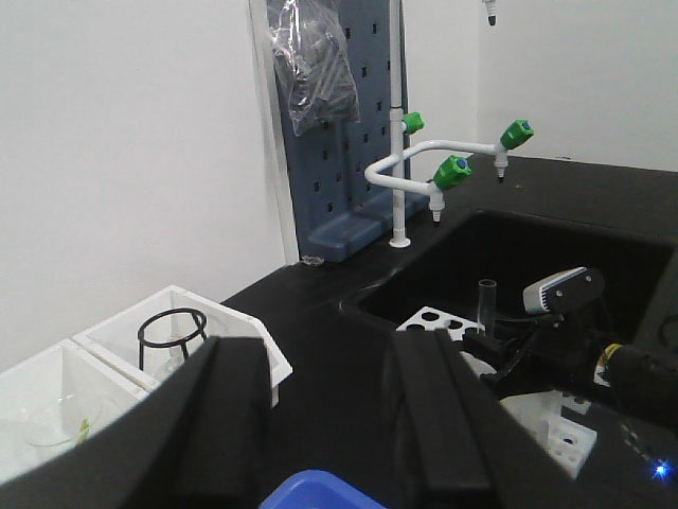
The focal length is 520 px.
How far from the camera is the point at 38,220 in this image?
67.0 centimetres

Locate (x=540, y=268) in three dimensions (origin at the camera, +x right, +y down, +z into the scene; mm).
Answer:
(448, 76, 1116)

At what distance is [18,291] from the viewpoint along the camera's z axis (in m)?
0.667

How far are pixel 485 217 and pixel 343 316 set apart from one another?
506mm

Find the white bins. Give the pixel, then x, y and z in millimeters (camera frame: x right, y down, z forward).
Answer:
(231, 325), at (-130, 122, 687)

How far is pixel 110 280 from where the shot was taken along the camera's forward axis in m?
0.762

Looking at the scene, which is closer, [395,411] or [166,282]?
[395,411]

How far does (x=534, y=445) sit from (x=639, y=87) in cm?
148.5

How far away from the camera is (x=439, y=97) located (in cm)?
138.8

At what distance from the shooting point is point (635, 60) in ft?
4.255

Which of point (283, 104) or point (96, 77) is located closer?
point (96, 77)

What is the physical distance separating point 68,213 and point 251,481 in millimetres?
703

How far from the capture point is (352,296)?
914 millimetres

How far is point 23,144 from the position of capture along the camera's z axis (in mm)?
640

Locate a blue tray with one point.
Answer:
(319, 491)

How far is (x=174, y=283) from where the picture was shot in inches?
33.47

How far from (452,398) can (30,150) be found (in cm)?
68.8

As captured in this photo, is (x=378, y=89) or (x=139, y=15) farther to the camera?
(x=378, y=89)

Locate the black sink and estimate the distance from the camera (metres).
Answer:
(551,256), 1.101 metres

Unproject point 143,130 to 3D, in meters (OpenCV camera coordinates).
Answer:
(-0.271, -0.148, 0.758)

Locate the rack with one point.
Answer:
(440, 321)
